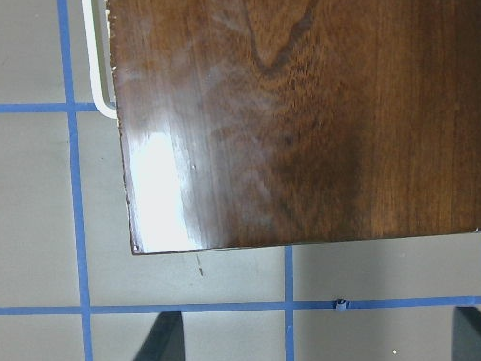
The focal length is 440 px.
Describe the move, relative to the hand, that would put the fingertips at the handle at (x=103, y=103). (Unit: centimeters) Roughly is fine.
Left: 15 centimetres, up: 8 centimetres, forward: 19 centimetres.

